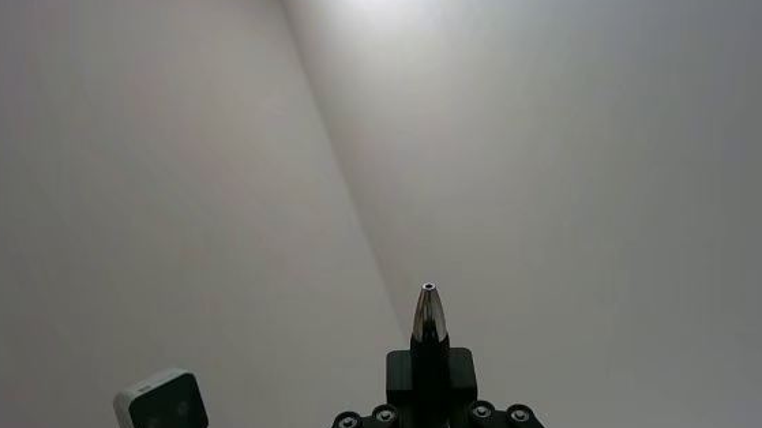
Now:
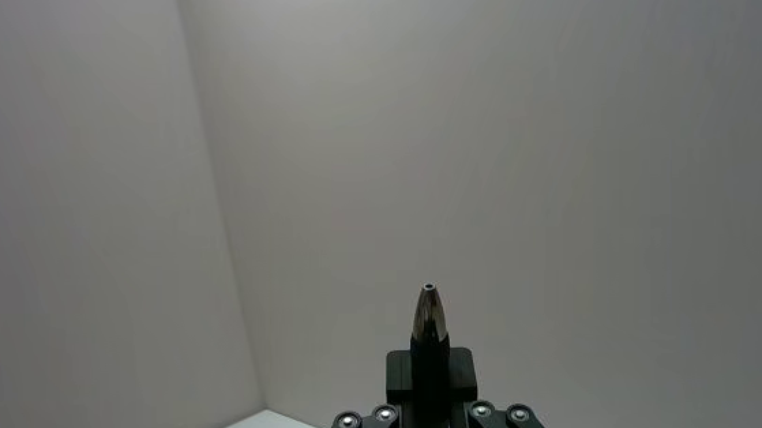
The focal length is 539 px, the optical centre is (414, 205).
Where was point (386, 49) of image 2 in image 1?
[501, 124]
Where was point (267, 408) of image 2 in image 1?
out of view
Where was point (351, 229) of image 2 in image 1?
[505, 287]
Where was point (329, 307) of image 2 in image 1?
[501, 368]
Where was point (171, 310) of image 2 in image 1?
[363, 400]
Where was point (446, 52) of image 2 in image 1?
[551, 109]
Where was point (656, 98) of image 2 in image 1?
[736, 82]
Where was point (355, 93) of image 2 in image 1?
[484, 168]
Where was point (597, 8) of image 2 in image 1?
[663, 32]
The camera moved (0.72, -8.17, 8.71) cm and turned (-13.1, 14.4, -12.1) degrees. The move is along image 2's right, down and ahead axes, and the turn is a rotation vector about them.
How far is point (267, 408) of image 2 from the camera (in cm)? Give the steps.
Match in image 1: out of view, so can't triangulate
Estimated depth ≈ 89.3 cm
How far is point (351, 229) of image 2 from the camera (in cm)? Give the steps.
Match in image 1: (505, 287)
Lens distortion: small
With the camera's turn undone = (505, 287) rotated by (13.1, -14.4, 12.1) degrees = (363, 166)
Parallax in y = 166 - 229 = -63 px
Pixels from centre = 166 - 205 = -39 px
Depth = (focal length · move down - pixels from centre · move ahead) / parallax = (539 · (-8.17) - (-39) · 8.71) / (-63) = (-4403.63 - (-339.69)) / (-63) = -4063.94 / (-63) = 64.5 cm
